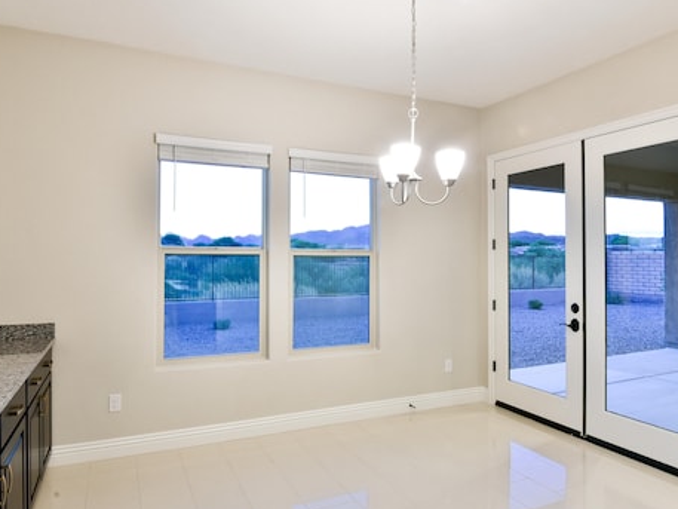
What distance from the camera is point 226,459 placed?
323 cm

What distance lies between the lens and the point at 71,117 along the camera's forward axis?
3.10m

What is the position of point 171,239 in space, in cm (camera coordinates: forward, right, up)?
(349, -131, 12)

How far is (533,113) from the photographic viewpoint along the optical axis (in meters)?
4.23

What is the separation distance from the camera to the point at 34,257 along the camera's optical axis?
118 inches

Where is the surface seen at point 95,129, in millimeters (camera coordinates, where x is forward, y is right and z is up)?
(3165, -1747, 891)

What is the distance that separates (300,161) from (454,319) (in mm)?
2192

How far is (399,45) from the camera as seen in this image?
337cm

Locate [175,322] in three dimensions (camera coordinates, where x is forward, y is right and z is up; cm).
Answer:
(352, -129, -54)

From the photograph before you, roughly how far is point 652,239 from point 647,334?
26.7 inches

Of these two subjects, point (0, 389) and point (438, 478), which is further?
point (438, 478)

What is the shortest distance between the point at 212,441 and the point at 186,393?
1.41 ft

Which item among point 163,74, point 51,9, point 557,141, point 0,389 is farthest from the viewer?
point 557,141

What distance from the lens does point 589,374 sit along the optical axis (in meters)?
3.78

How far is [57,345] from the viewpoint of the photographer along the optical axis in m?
3.05

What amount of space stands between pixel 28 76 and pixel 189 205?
1.36 m

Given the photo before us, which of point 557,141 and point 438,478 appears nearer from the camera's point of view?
point 438,478

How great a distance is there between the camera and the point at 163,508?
8.47 ft

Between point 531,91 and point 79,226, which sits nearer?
point 79,226

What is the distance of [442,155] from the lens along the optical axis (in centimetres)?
226

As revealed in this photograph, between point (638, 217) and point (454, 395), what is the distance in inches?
89.1

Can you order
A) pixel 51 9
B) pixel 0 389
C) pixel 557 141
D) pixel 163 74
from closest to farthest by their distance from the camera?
pixel 0 389
pixel 51 9
pixel 163 74
pixel 557 141

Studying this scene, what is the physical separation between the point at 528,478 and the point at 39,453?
3010 millimetres
